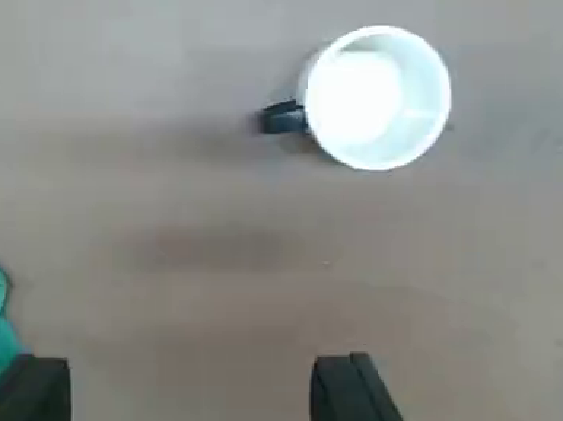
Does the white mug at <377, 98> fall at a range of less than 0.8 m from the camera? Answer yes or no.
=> Yes
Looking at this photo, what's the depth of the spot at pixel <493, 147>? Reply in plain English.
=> The camera is 0.484 m from the spot at pixel <493, 147>.
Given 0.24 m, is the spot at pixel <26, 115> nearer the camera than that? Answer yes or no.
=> No
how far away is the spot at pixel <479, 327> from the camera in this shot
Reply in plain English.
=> 0.522 m.
